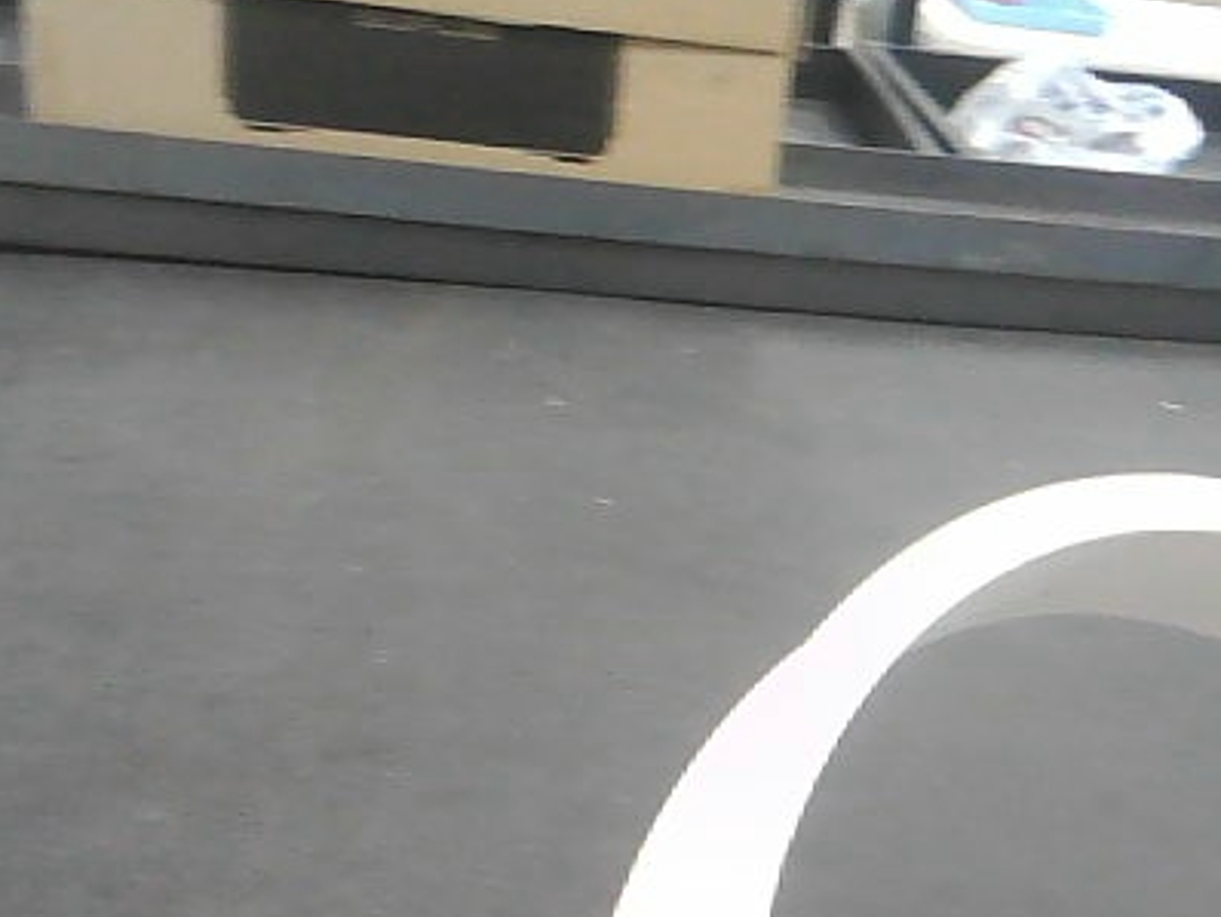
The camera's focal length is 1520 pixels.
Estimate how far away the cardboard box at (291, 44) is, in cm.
90.6
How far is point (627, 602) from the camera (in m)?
0.692
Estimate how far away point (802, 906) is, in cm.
53.5
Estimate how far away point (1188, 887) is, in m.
0.569
